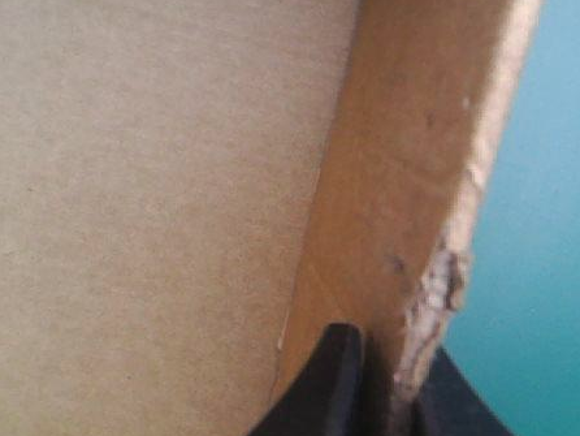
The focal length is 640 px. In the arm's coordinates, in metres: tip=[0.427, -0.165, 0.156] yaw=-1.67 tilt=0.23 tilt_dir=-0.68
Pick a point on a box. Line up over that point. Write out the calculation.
Box: pixel (230, 126)
Where the gripper would land: (379, 373)
Error right in the picture ≈ -0.033 m
Error up in the picture ≈ 0.042 m
Picture right, in the arm's axes = (cos(yaw), sin(yaw)) = (cos(-1.67), sin(-1.67)) = (-0.099, -0.995)
Picture up, in the arm's axes = (-sin(yaw), cos(yaw)) = (0.995, -0.099)
Move = error right × picture right + error up × picture up = -0.033 × (-0.099, -0.995) + 0.042 × (0.995, -0.099) = (0.045, 0.029) m
New position = tip + move = (0.427, -0.165) + (0.045, 0.029) = (0.472, -0.136) m
Distance to move = √(0.045² + 0.029²) = 0.054 m
Lined up before the move (within 0.02 m)? 0.054 ≥ 0.02, so no
